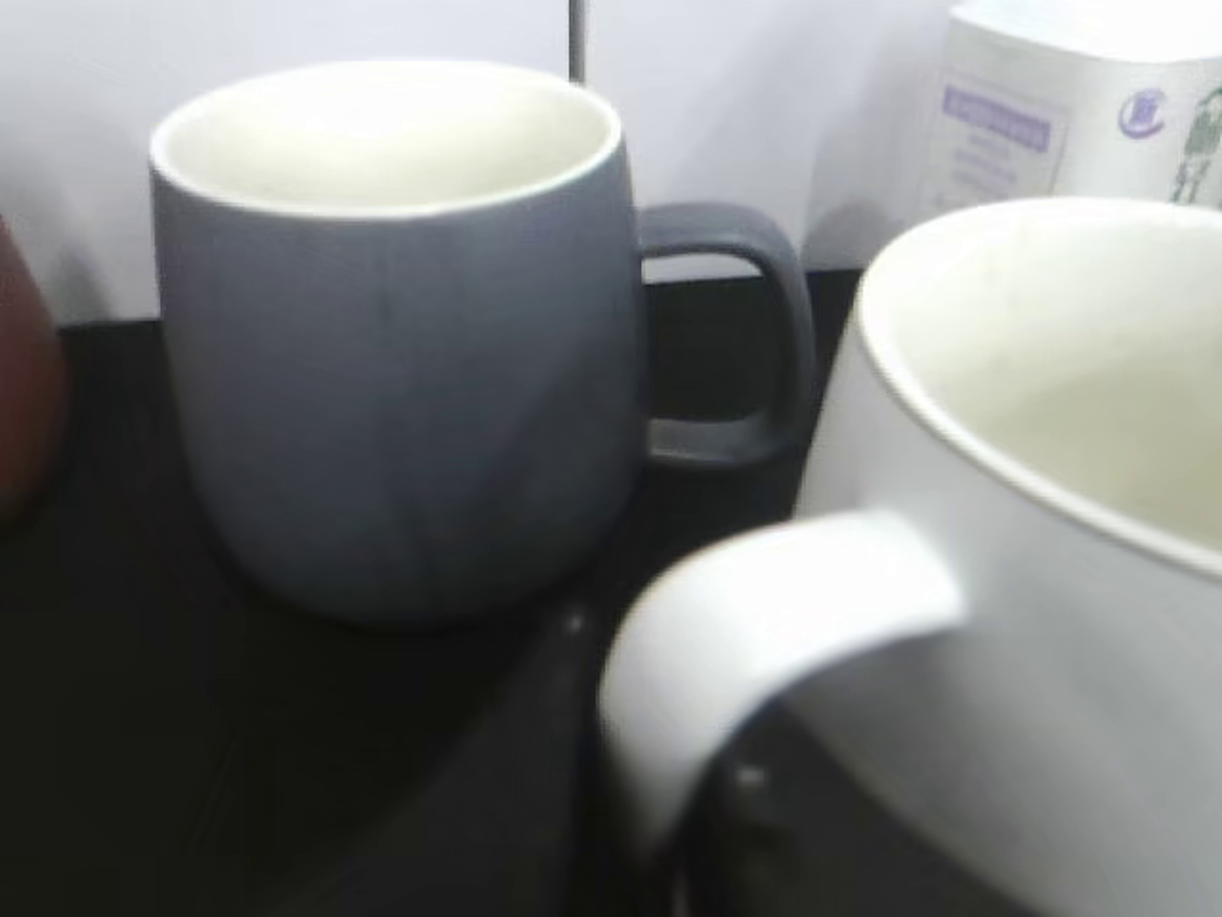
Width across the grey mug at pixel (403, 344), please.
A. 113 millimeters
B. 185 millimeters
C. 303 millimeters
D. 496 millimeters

A

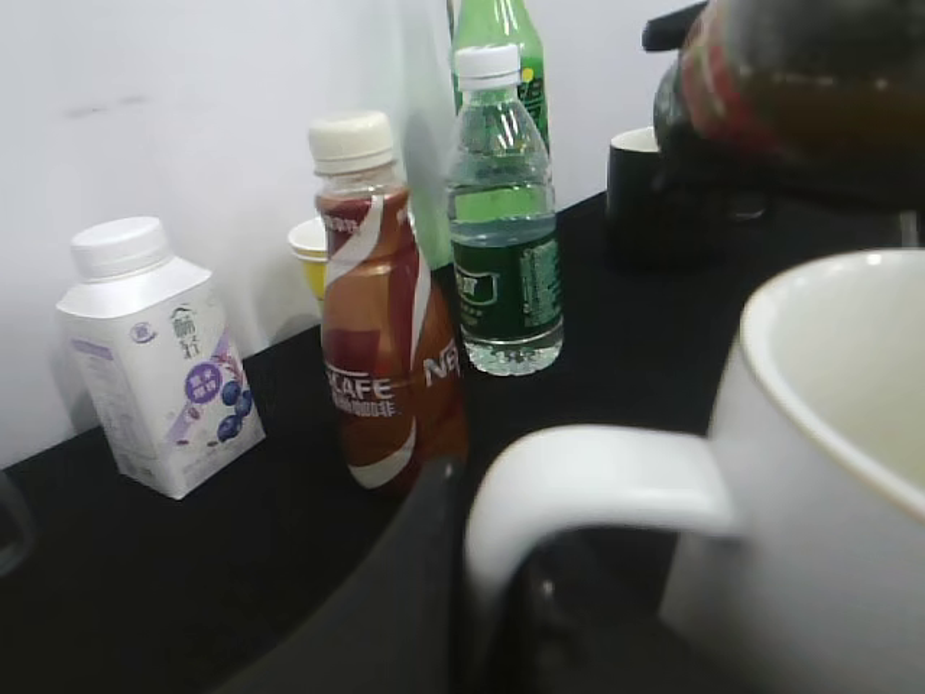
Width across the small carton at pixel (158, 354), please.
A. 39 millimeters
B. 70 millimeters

B

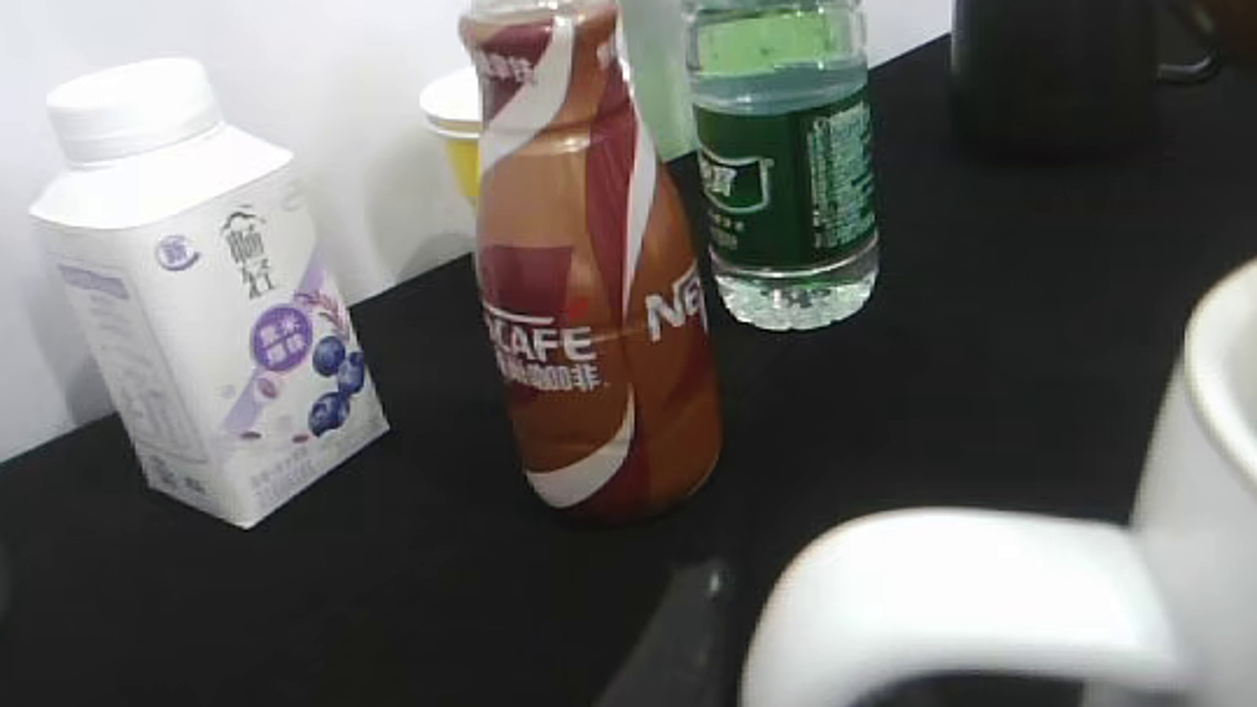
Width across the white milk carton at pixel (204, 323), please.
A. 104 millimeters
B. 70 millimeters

B

